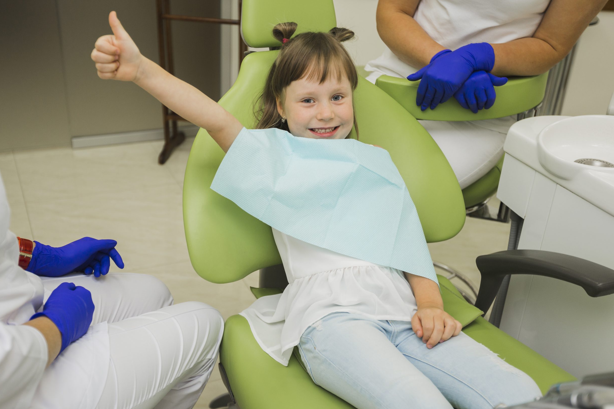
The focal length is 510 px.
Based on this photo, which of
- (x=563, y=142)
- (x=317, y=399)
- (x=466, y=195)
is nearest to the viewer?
(x=317, y=399)

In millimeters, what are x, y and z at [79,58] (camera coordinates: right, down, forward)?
(-1152, -739, 2587)

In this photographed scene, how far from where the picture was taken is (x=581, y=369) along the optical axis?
35.9 inches

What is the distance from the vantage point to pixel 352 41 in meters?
2.61

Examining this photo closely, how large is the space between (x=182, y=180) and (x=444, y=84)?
5.27 feet

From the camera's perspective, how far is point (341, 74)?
106 centimetres

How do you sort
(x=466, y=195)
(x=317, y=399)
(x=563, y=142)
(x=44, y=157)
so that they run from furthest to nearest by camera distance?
(x=44, y=157) → (x=466, y=195) → (x=563, y=142) → (x=317, y=399)

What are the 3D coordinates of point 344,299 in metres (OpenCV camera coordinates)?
(0.07, 0.17, 0.90)

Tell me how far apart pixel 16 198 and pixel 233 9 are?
1.44 metres

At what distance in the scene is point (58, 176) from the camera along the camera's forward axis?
2.43m

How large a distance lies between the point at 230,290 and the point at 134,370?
1.01 meters

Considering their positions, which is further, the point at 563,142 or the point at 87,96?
the point at 87,96

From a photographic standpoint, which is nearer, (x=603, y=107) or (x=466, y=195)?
(x=466, y=195)

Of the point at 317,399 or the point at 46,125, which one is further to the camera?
the point at 46,125

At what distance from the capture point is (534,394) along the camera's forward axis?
2.51 ft

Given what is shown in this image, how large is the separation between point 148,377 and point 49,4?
2258 millimetres

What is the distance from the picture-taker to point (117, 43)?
816 mm

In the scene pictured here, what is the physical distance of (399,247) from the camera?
3.22 feet

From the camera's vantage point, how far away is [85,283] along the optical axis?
1022mm

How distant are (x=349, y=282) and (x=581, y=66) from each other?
2.53m

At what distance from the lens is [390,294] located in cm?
93

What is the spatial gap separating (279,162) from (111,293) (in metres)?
0.44

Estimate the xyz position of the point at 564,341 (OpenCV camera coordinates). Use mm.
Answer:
(474, 252, 941)
